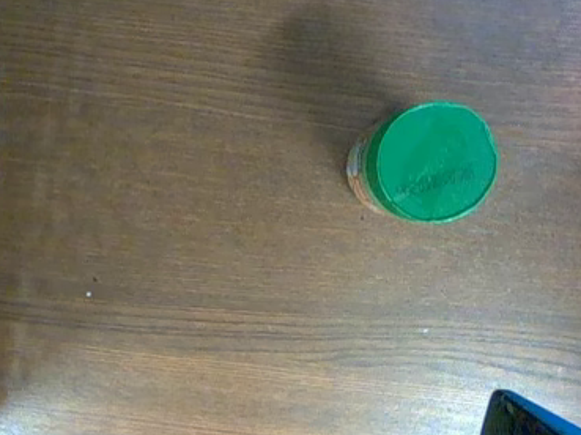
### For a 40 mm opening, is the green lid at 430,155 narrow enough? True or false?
false

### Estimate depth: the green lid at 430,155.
0.277 m

